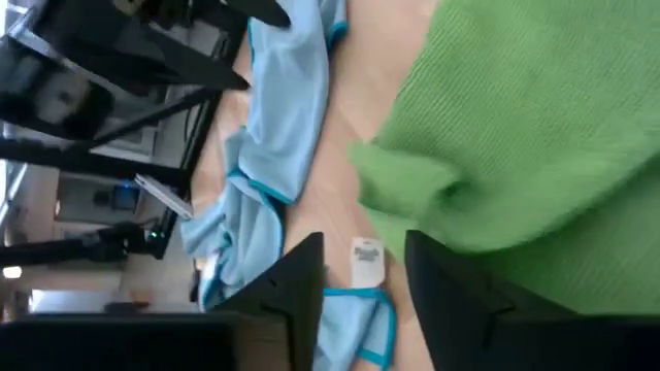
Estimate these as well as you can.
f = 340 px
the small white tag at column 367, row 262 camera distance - 220 millimetres
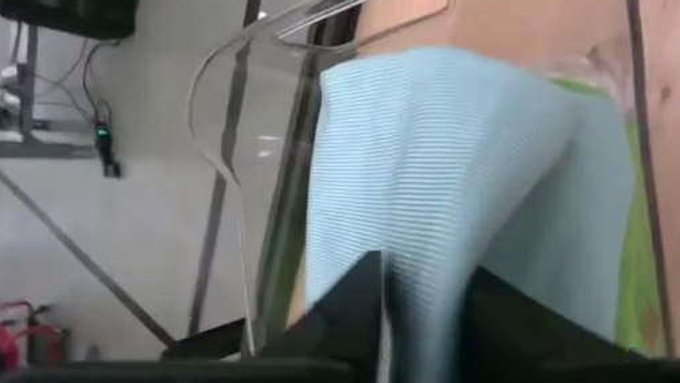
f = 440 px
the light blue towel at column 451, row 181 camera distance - 88 millimetres
